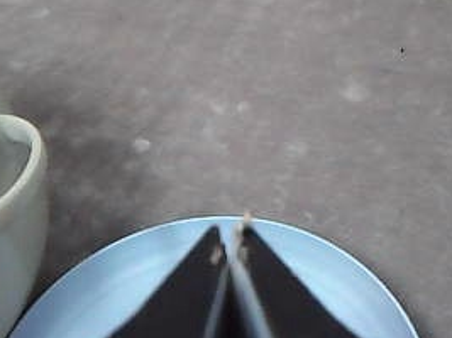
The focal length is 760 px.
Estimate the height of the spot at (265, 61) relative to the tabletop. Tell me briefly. It's 0.000 m up.
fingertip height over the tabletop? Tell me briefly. I'd estimate 0.230 m.
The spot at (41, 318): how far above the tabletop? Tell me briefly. It's 0.021 m up.
